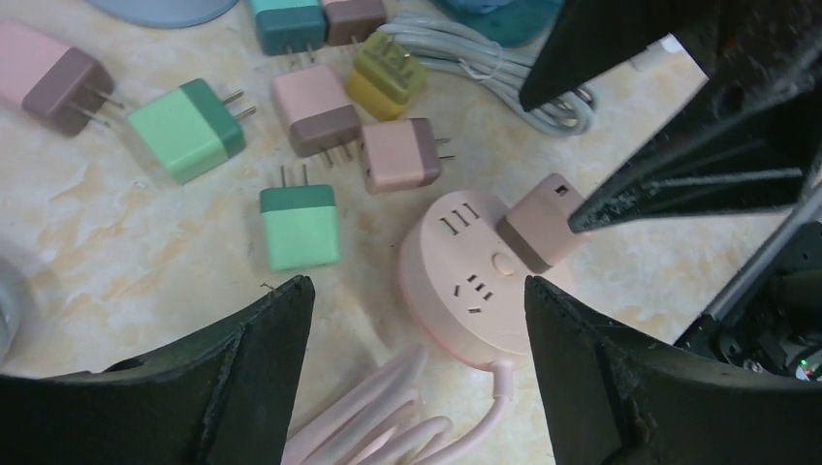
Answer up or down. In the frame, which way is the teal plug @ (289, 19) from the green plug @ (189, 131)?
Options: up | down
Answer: up
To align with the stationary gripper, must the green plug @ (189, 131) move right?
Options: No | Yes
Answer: Yes
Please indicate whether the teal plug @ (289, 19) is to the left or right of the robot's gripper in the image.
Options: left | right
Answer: left
